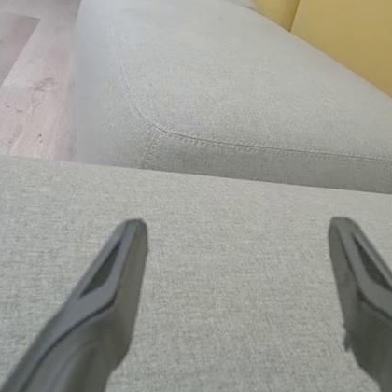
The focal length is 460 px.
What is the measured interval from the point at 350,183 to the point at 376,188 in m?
0.045

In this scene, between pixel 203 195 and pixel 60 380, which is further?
pixel 203 195

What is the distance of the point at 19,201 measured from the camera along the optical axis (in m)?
0.264

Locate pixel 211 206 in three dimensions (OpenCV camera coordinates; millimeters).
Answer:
(11, 7, 307)

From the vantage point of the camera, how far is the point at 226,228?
0.914 ft

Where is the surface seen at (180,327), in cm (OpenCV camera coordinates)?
(-0.6, 5.7, 19.7)

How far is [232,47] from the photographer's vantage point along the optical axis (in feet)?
2.584

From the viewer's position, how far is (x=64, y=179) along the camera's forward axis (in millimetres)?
309

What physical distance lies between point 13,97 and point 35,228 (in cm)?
116.7

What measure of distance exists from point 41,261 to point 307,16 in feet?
4.665

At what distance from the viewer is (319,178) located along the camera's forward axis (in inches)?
21.98

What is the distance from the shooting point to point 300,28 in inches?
58.16

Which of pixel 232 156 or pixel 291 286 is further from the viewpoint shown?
pixel 232 156

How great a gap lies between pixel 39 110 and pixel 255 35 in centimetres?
63.4

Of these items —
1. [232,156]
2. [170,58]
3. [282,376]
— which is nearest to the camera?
[282,376]

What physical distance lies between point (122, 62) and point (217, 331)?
1.853 feet

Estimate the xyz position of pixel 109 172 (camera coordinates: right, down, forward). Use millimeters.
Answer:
(-63, -17, 339)

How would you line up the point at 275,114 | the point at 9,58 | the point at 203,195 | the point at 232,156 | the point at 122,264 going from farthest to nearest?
1. the point at 9,58
2. the point at 275,114
3. the point at 232,156
4. the point at 203,195
5. the point at 122,264

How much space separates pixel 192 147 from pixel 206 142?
0.060 feet

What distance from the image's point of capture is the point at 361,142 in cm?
59.6

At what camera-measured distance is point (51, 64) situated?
63.46 inches

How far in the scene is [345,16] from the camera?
119.8 cm
